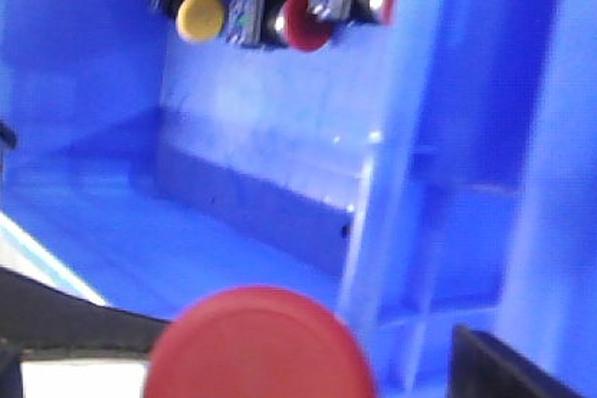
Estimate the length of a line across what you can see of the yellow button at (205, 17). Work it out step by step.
Real size ≈ 3.5 cm
Edge pixels: (176, 17), (225, 17)
Apparent size = 225 - 176 = 49 px
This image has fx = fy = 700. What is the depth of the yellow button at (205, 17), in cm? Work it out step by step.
Distance = focal length * real size / apparent size = 700 * 3.5 / 49 = 50.0 cm
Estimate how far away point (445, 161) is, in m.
0.185
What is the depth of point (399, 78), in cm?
17.3
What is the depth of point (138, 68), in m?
0.578
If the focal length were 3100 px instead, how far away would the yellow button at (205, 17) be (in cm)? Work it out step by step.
Distance = focal length * real size / apparent size = 3100 * 3.5 / 49 = 221.4 cm
